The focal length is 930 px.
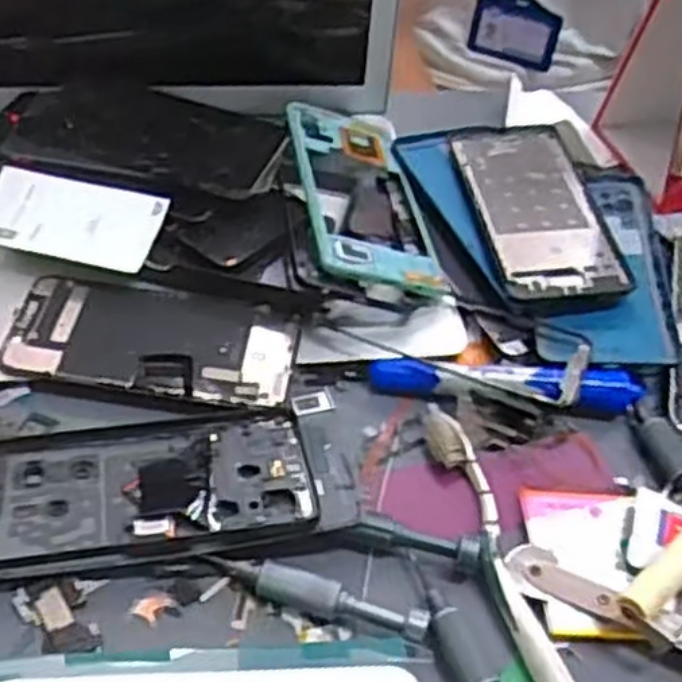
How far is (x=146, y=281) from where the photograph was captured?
499 millimetres

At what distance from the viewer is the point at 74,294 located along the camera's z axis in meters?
0.495

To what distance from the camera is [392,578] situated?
405 mm

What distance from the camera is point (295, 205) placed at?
0.530 metres

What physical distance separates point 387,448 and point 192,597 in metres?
0.123

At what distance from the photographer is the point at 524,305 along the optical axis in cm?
51.8

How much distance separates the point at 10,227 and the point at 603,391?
12.83 inches

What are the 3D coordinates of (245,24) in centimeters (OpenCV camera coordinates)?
(-7.7, -25.7, 76.4)

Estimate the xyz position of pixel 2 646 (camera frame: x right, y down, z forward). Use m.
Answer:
(-0.136, 0.123, 0.366)

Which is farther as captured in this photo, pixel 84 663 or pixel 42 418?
pixel 42 418

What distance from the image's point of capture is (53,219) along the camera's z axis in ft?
1.668

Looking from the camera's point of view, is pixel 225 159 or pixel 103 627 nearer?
pixel 103 627

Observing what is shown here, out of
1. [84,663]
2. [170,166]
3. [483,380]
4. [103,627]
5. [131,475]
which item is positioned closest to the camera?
[84,663]

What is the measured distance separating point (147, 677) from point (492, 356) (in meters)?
0.257

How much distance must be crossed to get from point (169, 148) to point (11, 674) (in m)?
0.313

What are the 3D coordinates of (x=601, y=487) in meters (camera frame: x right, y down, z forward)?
(0.124, 0.070, 0.446)

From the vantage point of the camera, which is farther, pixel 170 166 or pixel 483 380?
pixel 170 166

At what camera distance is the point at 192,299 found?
50.2 cm

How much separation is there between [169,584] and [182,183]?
0.761 ft

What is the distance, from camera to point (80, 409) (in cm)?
45.4

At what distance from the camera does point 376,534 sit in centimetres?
40.6

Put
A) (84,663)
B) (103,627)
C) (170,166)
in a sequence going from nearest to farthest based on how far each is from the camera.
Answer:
1. (84,663)
2. (103,627)
3. (170,166)

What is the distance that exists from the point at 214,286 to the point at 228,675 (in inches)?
8.88
